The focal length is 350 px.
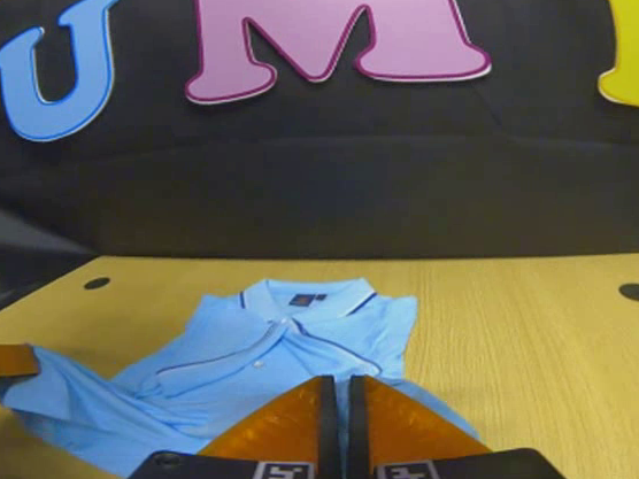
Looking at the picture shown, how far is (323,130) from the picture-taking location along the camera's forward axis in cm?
43.7

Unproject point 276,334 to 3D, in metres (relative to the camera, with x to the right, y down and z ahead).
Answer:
(-0.049, 0.120, 0.375)

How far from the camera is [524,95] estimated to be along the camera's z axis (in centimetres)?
34.6

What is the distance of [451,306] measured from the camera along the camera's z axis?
0.415 m

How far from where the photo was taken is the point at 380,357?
13.12 inches

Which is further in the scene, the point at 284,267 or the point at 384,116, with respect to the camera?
the point at 284,267

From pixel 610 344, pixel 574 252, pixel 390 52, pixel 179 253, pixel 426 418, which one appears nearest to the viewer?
pixel 426 418

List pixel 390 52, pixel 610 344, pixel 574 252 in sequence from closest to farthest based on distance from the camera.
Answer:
pixel 610 344 → pixel 390 52 → pixel 574 252

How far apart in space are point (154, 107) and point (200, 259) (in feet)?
1.118

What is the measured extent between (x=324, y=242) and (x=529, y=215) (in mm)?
329

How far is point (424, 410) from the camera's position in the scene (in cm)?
10.3

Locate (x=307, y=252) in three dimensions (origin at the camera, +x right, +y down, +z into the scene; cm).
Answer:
(-2.0, 2.4, 58.0)

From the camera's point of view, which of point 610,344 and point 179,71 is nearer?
point 610,344

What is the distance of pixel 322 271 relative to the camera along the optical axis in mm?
560

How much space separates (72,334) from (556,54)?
850mm

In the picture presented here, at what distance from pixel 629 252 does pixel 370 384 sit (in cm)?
62.7

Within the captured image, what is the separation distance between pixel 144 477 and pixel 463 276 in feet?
1.650

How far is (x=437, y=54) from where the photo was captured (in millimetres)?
340

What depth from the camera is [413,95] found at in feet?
1.260

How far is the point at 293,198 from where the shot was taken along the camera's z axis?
51.7 centimetres

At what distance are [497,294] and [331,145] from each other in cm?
31.9

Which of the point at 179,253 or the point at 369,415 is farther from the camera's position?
the point at 179,253

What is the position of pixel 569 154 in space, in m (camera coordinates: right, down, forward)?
(0.348, -0.142, 0.376)
